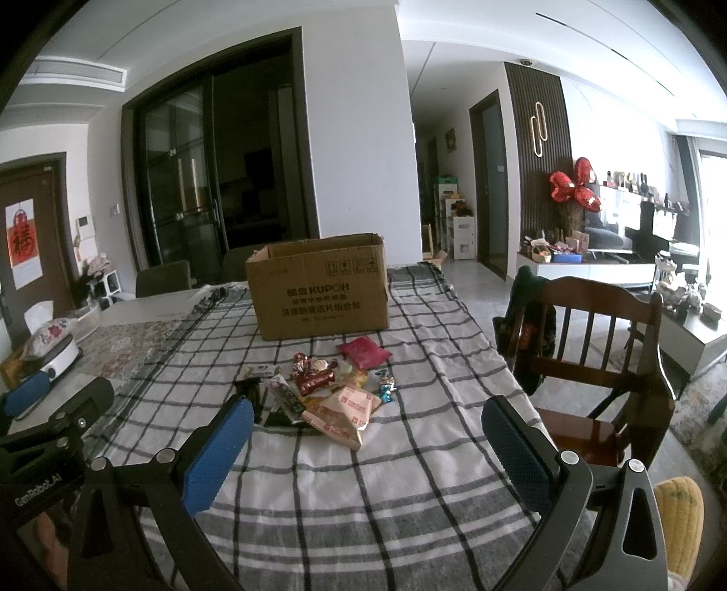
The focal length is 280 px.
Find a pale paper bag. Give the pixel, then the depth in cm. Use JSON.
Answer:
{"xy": [343, 409], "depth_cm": 27.1}

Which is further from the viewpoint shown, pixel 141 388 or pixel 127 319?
pixel 127 319

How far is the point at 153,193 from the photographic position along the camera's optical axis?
1506 mm

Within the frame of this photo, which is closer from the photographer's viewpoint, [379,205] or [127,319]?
[127,319]

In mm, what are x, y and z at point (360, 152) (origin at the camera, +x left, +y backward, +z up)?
(45, -1384, 893)

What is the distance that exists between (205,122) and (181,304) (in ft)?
4.833

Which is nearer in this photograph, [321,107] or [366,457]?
[366,457]

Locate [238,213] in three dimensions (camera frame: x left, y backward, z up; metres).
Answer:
(0.870, -1.661, 0.668)

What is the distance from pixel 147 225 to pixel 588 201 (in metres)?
3.633

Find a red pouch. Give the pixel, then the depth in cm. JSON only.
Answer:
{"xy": [364, 353], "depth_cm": 39.8}

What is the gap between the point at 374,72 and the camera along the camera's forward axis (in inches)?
46.12

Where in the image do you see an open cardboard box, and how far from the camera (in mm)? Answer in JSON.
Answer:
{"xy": [318, 287], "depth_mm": 442}

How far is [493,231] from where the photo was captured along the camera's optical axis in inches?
121.01

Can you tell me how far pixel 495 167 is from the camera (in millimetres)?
2672

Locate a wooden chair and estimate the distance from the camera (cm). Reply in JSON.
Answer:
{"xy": [605, 359], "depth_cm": 42.3}

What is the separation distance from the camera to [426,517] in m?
0.180

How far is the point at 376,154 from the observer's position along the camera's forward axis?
1.387 meters

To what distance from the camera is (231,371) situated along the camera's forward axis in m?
0.401

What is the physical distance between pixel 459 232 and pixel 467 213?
0.332 metres

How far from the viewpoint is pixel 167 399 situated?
1.093 feet

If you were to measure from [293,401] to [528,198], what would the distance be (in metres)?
2.650
